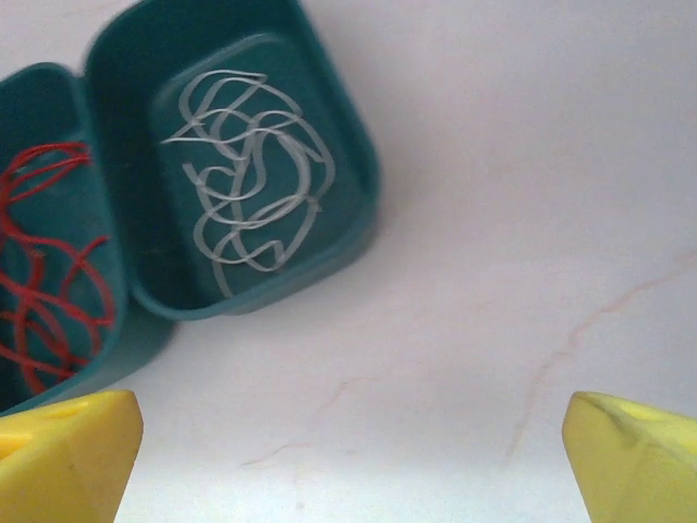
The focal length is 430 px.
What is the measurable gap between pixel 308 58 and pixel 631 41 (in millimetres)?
220

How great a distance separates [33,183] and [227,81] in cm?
19.3

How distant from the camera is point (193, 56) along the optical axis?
13.78 inches

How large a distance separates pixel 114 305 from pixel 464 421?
0.259 meters

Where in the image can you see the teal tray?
[338,120]

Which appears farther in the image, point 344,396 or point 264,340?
point 264,340

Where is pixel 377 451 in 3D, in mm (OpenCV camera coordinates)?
(19, 114, 256)

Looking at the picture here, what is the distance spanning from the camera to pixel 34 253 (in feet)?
1.136

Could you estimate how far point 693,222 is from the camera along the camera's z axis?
0.814 feet

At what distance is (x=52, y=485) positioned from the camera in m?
0.069

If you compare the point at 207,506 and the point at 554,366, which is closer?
the point at 554,366

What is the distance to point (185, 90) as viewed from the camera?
35.4 cm

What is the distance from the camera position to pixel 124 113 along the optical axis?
32.7 centimetres

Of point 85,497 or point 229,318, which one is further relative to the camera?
point 229,318

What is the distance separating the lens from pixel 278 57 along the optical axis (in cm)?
34.3

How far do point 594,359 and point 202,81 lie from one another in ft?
1.152

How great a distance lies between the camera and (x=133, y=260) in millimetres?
255

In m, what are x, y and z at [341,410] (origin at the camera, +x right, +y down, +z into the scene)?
(-0.003, 0.093, 0.267)
